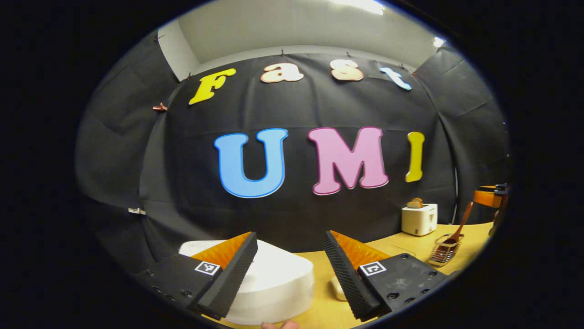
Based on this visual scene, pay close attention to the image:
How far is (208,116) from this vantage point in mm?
661

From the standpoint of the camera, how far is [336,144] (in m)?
0.587

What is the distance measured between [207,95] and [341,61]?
93.4cm

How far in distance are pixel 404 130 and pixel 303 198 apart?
660 mm

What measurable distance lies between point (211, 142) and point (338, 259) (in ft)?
2.349

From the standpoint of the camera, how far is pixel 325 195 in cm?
57.9

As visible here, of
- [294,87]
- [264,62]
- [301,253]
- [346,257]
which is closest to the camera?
[346,257]

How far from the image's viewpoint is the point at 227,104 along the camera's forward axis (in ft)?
2.231

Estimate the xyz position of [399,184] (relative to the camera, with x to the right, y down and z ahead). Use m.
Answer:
(0.526, 0.093, 0.572)

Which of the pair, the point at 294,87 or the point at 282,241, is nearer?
the point at 282,241

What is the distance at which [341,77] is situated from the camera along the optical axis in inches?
26.45

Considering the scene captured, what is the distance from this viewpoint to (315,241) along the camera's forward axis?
570mm

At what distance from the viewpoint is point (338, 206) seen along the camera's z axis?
576mm

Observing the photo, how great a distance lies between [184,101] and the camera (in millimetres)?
707

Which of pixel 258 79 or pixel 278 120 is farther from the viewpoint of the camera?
pixel 258 79

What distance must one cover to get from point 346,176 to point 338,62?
0.878 meters

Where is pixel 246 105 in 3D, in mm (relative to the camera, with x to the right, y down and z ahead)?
(-240, -369, 670)

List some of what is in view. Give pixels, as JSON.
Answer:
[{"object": "holder", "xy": [445, 250]}, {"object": "white rice cooker", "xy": [273, 283]}, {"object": "toaster", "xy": [419, 219]}, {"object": "spoon", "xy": [461, 224]}]
